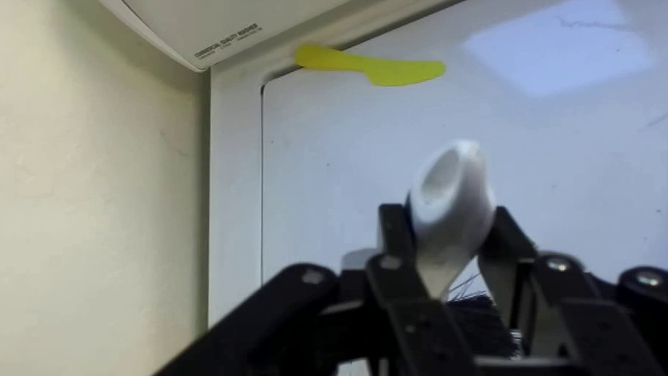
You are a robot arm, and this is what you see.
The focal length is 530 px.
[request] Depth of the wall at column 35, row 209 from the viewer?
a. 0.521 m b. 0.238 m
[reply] a
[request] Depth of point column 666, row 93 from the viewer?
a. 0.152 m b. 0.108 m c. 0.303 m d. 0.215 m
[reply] c
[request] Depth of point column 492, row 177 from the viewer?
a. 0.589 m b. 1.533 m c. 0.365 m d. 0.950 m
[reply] c
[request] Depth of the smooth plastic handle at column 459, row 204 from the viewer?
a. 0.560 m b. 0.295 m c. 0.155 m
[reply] c
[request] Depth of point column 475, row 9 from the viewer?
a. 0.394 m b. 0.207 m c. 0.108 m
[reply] a
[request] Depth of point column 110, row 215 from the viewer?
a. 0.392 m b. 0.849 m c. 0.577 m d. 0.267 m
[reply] c
